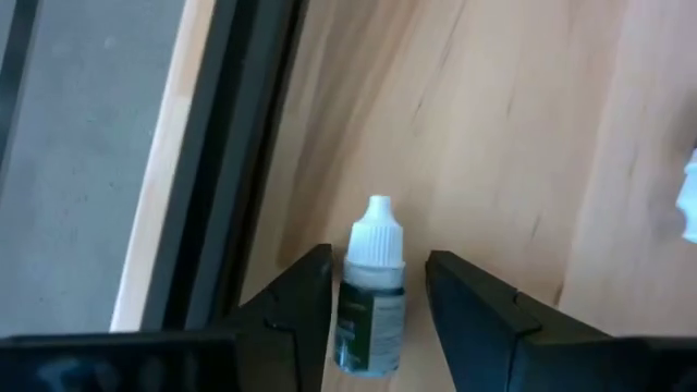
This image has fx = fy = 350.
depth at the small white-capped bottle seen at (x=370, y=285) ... 9.0 cm
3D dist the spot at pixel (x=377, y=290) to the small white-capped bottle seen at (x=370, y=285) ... 0.2 cm
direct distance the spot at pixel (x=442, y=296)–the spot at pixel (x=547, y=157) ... 5.2 cm
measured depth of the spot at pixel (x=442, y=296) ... 9.1 cm
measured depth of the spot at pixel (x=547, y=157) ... 10.3 cm
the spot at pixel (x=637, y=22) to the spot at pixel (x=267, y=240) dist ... 12.8 cm
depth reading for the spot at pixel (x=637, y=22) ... 10.3 cm
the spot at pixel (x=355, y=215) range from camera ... 10.7 cm
